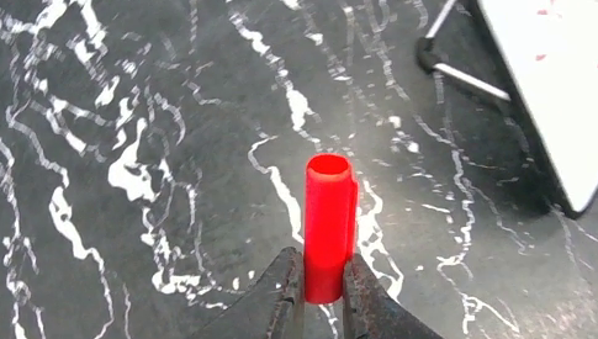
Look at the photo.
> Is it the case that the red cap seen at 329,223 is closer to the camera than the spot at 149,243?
yes
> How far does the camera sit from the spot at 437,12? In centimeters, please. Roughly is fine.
38 centimeters
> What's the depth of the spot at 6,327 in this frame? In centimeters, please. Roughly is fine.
36 centimeters
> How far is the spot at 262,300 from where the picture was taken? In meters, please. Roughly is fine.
0.10 meters
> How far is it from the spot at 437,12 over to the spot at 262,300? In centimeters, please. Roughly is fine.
33 centimeters
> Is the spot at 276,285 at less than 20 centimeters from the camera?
yes
